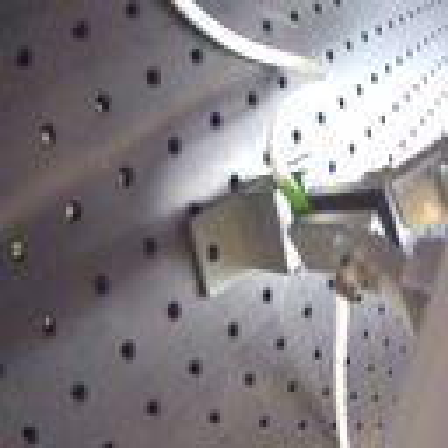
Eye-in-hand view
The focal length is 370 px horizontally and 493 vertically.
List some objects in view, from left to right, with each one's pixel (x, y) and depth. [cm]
1. white cable: [236, 43]; 16.9 cm
2. metal bracket: [243, 232]; 17.5 cm

